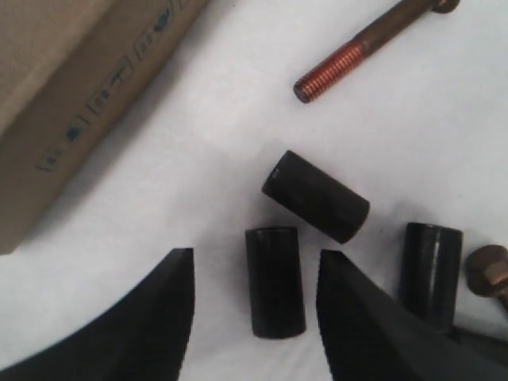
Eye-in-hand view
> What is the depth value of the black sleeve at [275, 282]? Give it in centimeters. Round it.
Its depth is about 12 centimeters.
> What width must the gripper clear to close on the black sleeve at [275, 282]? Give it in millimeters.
Best guess: 17 millimeters.
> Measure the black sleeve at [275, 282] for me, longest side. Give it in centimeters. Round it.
It's 3 centimeters long.
